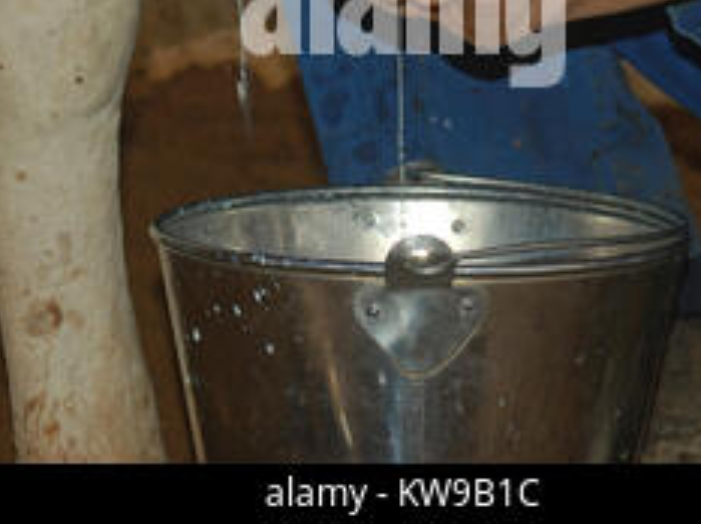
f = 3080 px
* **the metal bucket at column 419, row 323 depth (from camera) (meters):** 1.68
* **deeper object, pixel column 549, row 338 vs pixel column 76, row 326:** pixel column 76, row 326
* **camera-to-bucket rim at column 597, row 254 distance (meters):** 1.77
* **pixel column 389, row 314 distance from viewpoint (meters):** 1.68
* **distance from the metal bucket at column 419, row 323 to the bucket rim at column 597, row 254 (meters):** 0.14
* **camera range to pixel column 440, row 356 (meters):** 1.69
